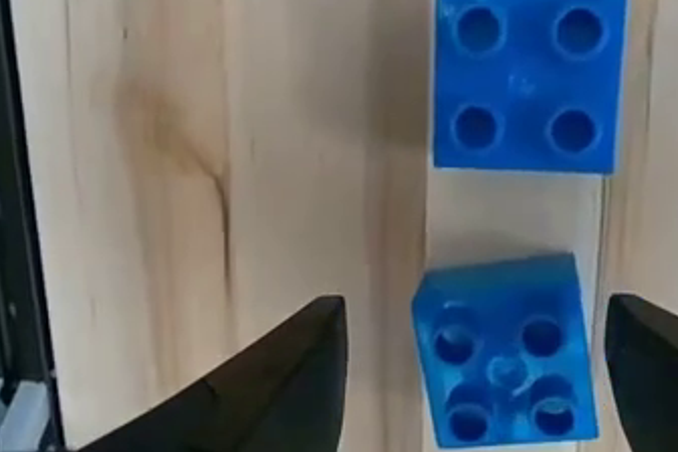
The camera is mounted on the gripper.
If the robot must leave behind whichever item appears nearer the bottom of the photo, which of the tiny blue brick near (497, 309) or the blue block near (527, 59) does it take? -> the blue block
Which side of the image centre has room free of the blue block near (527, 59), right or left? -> left
